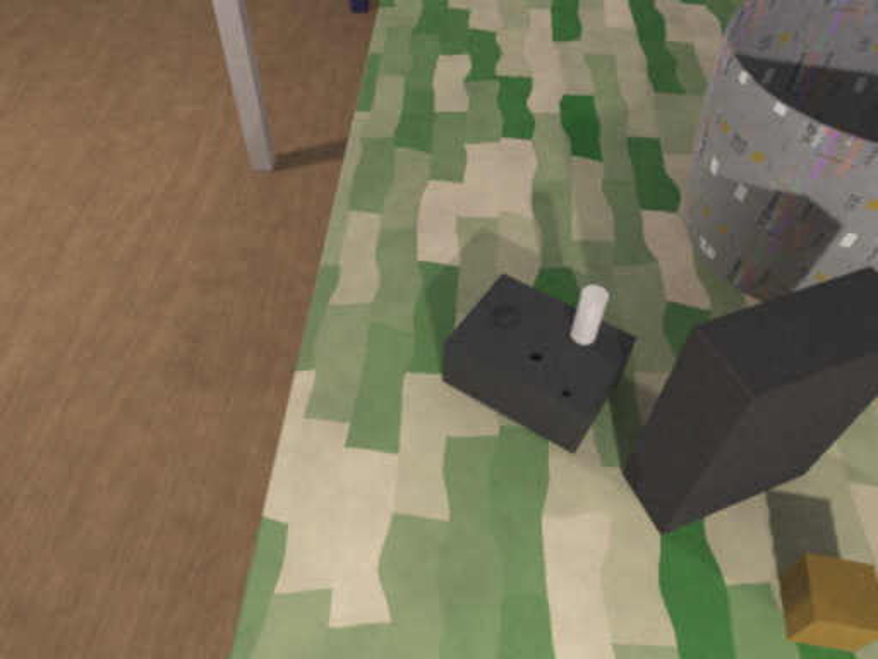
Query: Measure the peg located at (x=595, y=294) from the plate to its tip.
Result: Approx. 42 millimetres.
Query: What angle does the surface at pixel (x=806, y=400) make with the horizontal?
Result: Approx. 90 deg.
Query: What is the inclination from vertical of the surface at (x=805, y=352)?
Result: Approx. 90 deg.
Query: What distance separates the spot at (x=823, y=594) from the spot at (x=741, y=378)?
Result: Approx. 155 millimetres.
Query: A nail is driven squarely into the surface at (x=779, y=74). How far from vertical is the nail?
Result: Approx. 84 deg.
